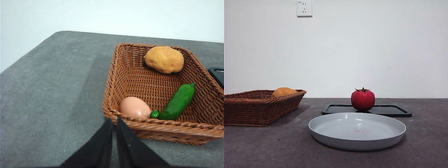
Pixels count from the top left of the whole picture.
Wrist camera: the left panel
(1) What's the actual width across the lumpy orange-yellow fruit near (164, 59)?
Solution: 65 mm.
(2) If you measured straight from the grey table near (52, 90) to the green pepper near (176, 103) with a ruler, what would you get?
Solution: 248 mm.
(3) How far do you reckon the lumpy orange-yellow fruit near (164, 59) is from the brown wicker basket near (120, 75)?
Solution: 116 mm.
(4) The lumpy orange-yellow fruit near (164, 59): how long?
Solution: 92 mm.
